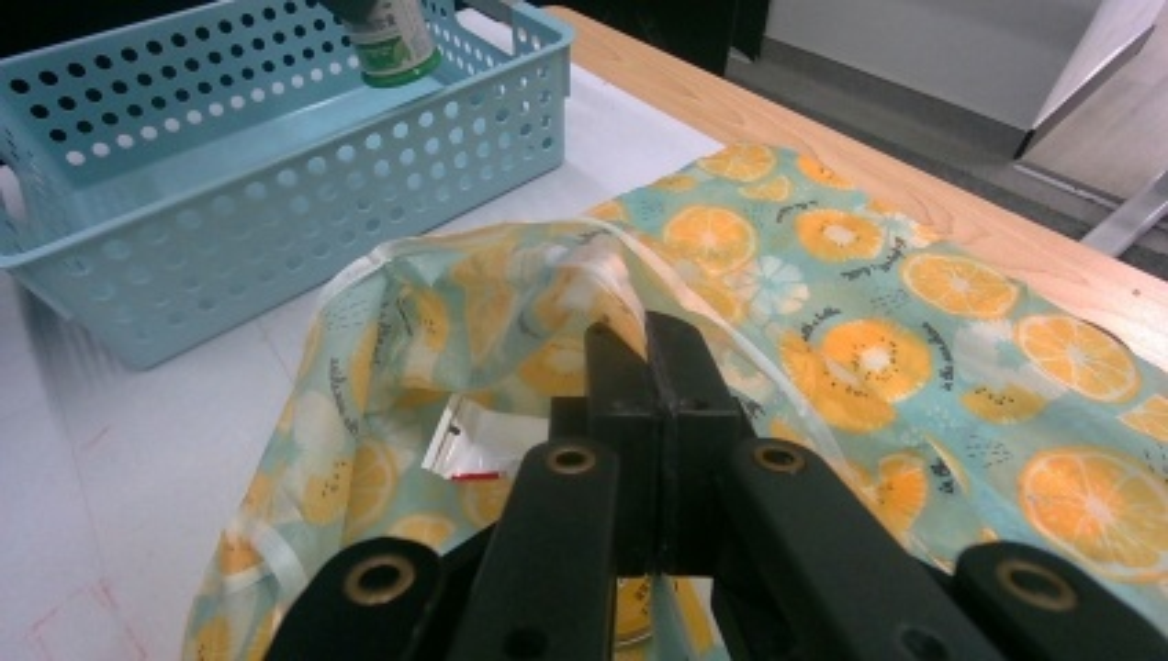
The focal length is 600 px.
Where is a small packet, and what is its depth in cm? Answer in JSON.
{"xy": [466, 442], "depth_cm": 21.5}
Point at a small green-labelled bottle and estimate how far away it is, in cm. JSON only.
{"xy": [392, 37], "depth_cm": 24.0}
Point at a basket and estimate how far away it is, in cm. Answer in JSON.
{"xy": [276, 191], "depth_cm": 27.6}
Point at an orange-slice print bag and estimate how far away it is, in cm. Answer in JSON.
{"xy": [852, 276], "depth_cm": 30.0}
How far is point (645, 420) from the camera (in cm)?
8.4
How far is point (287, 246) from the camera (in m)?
0.298
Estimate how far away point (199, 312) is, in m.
0.290
